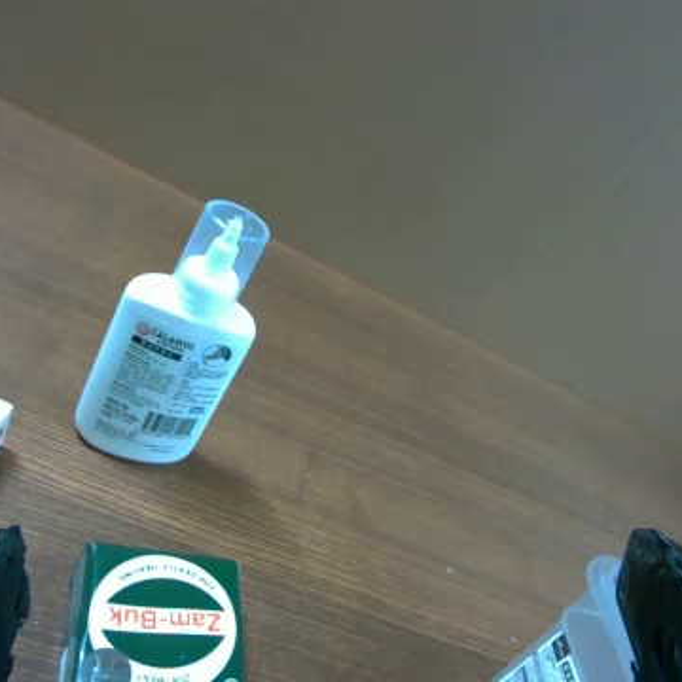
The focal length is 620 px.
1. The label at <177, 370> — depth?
28 centimeters
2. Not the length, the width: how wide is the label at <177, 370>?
5 centimeters
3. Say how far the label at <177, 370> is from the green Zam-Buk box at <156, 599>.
10 centimeters
